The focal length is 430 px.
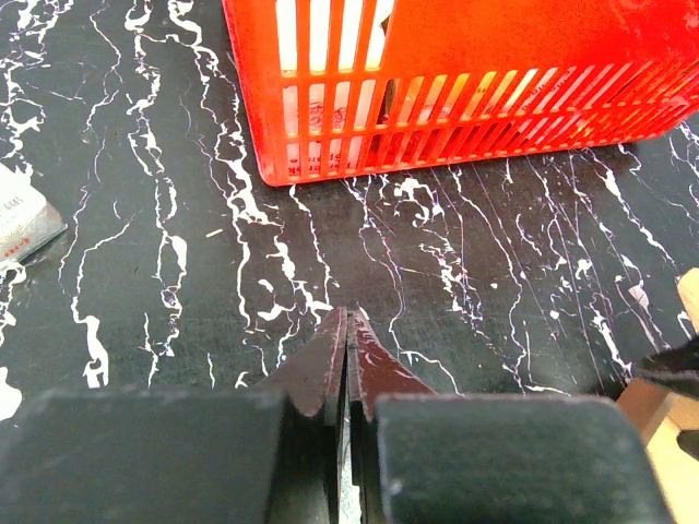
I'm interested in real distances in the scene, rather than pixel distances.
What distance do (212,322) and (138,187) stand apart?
12.0 cm

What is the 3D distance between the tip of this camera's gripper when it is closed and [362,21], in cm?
14.0

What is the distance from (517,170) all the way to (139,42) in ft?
1.150

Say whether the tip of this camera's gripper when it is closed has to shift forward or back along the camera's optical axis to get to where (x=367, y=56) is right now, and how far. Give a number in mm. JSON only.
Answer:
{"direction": "forward", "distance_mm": 69}

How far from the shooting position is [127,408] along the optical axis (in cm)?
3.4

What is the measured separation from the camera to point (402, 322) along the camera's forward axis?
0.293 m

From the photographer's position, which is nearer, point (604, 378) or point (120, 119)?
point (604, 378)

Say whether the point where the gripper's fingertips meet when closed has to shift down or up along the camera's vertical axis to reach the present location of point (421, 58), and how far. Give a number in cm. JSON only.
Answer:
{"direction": "up", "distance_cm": 13.0}

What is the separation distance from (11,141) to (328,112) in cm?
24.2

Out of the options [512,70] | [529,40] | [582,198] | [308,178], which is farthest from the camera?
[582,198]

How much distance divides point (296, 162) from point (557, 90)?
0.184 metres

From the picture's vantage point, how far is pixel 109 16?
0.378 metres

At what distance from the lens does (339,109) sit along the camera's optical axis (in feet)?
0.827

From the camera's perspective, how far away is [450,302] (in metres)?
0.305

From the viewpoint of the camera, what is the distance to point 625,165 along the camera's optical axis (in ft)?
1.298

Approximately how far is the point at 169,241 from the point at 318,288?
10.8 cm

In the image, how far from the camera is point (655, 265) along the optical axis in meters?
0.349

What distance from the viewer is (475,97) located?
274mm

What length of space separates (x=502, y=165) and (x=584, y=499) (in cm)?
37.6

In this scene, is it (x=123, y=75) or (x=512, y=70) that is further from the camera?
(x=123, y=75)

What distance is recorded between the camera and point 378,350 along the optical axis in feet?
0.364

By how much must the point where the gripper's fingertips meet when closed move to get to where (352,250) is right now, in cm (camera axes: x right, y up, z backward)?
(0.3, 3.0, -16.3)

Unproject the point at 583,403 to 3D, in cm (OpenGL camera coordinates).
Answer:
(1.9, -1.1, -3.5)

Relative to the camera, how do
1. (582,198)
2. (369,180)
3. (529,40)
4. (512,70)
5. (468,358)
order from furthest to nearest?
(582,198) > (369,180) > (468,358) > (512,70) > (529,40)

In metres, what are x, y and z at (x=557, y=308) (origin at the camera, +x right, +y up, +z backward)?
(0.154, -0.032, -0.316)

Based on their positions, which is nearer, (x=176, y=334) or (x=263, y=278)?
(x=176, y=334)

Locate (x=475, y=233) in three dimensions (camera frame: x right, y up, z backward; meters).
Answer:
(0.098, 0.026, -0.335)
